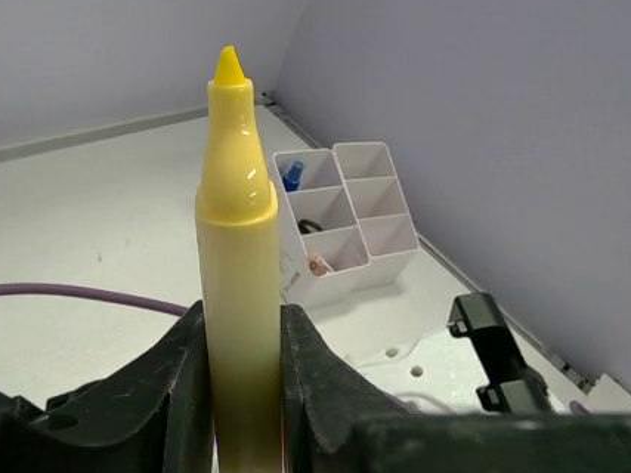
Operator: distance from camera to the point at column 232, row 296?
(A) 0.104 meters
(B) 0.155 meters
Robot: A
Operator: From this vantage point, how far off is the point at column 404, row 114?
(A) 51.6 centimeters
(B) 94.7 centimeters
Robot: B
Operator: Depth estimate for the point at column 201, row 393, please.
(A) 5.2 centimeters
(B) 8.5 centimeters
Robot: B
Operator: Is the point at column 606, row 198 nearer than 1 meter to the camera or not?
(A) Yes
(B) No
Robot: A
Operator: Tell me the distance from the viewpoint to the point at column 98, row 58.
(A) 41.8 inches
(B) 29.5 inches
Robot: B
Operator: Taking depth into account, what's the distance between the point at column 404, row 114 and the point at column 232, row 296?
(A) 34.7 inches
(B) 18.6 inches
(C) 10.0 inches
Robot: A
